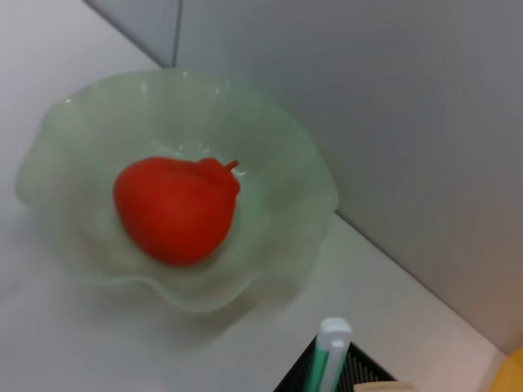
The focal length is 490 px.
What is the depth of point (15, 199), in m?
0.370
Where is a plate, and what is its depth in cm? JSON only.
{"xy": [306, 163], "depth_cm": 39.3}
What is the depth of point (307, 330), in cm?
35.6
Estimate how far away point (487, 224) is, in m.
0.342
